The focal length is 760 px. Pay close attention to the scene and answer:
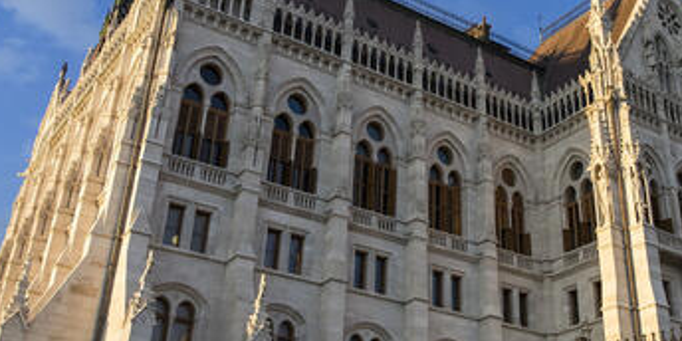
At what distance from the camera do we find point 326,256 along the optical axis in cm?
2897

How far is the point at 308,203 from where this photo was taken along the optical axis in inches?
1179

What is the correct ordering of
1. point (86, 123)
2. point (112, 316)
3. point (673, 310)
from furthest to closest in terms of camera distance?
point (86, 123) → point (673, 310) → point (112, 316)

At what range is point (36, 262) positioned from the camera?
35886 mm

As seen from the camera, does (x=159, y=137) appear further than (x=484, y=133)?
No

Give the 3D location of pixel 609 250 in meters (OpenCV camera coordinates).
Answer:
(10.99, 3.27, 30.00)

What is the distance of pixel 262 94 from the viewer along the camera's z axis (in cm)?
3024

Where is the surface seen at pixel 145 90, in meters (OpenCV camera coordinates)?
(-7.01, -2.88, 28.96)

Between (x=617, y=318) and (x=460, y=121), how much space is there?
12159mm

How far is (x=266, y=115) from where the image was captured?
100ft

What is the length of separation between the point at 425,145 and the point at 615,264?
31.8 feet

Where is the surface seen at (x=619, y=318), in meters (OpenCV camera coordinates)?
(10.84, 5.74, 28.33)

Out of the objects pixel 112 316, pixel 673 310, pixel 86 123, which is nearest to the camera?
pixel 112 316

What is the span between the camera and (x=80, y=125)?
124ft

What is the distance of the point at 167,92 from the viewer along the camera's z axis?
1123 inches

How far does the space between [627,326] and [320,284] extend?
1207 cm

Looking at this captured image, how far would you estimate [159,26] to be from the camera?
1206 inches

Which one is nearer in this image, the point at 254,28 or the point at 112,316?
the point at 112,316

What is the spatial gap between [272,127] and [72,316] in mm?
10418

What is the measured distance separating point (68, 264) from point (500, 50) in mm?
26628

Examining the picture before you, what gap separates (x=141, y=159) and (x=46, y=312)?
5.83 metres

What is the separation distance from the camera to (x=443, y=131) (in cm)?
3511

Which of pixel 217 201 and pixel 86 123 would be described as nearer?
pixel 217 201
